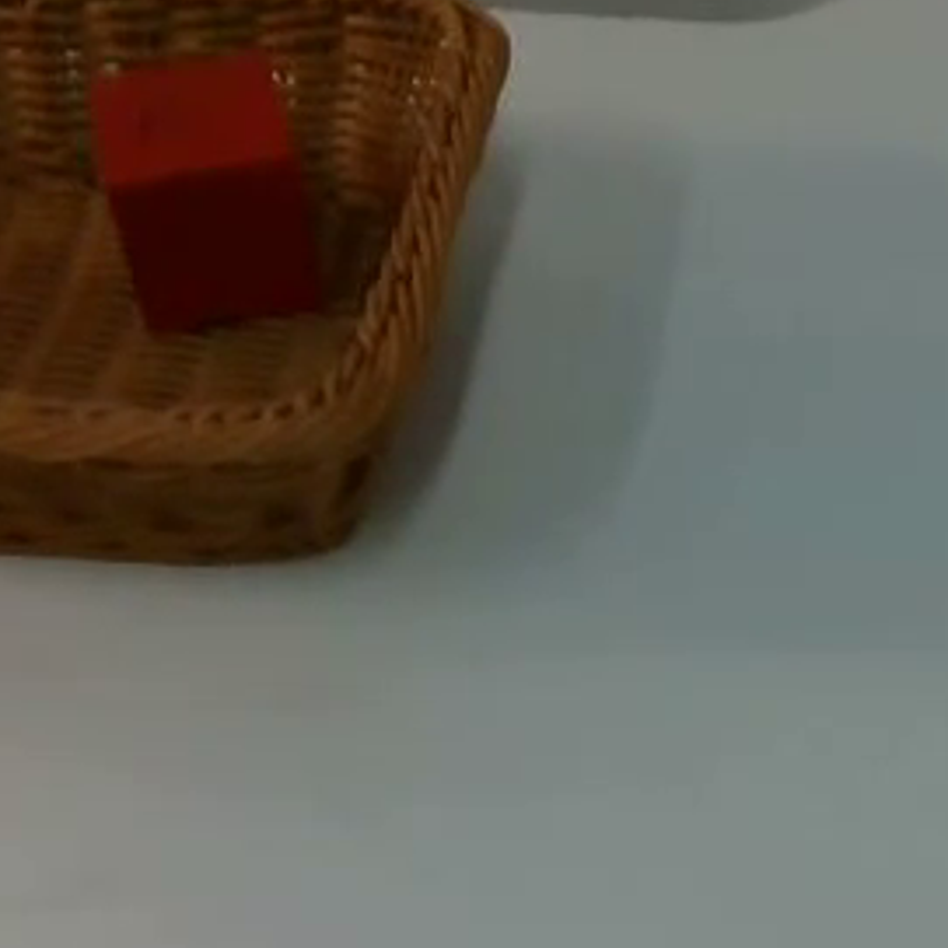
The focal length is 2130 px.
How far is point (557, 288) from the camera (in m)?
0.62
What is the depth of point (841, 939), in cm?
47.0
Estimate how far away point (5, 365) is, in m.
0.58
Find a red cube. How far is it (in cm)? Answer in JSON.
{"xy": [208, 194], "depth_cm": 55.3}
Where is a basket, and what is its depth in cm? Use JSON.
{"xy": [54, 467], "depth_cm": 49.1}
